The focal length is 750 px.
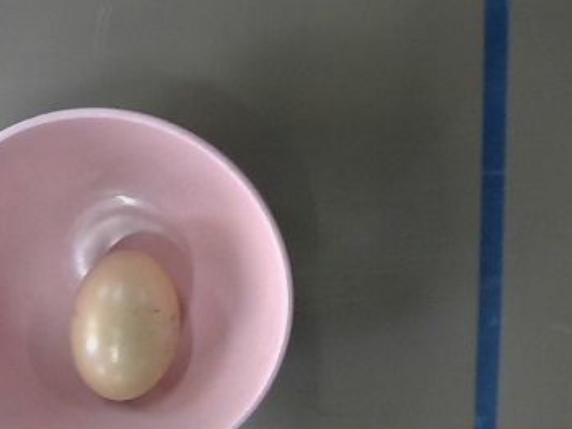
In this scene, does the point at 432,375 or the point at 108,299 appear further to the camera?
the point at 432,375

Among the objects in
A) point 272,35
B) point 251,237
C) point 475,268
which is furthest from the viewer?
point 475,268

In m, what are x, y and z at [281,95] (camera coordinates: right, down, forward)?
(-0.002, -0.049, 0.306)

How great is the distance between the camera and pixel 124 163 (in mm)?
287

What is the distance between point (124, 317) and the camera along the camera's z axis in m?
0.285

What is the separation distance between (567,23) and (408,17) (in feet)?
0.210

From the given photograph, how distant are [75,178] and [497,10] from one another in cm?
18.1

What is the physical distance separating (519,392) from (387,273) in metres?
0.078

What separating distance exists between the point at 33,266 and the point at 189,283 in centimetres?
6.4

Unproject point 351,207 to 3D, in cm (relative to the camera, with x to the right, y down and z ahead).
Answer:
(2.7, -0.3, 31.7)

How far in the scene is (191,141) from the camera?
0.254m

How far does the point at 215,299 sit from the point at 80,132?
91 millimetres

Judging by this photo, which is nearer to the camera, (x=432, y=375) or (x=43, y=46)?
(x=43, y=46)

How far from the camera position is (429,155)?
31.4 cm

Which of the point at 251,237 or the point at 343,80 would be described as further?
the point at 343,80

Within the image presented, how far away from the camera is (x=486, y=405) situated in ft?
1.102

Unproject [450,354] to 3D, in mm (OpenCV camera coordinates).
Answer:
(70, 60, 331)

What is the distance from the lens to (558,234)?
0.323 m

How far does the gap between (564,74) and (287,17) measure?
114 millimetres

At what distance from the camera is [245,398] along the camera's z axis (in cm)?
27.7

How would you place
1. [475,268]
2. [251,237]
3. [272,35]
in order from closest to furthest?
[251,237], [272,35], [475,268]

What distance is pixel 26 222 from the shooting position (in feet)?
0.965

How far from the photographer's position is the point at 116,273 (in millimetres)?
290
